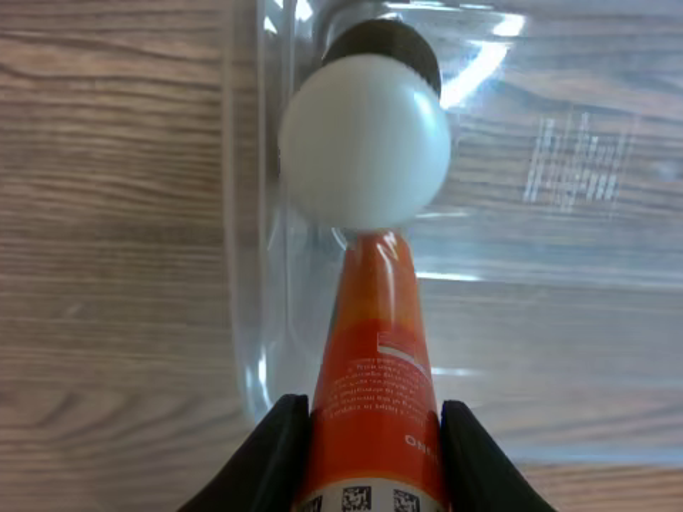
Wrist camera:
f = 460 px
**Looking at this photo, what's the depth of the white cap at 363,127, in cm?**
7.2cm.

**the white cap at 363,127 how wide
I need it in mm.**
28mm.

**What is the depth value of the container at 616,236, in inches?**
8.3in.

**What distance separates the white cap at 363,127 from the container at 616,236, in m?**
0.179m.

